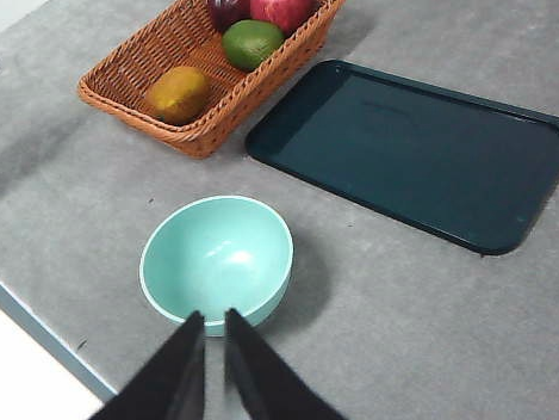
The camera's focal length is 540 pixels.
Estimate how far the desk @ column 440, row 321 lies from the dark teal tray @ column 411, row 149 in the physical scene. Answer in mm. 173 mm.
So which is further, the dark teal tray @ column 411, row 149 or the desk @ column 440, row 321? The dark teal tray.
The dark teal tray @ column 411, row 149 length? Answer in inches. 10.6 in.
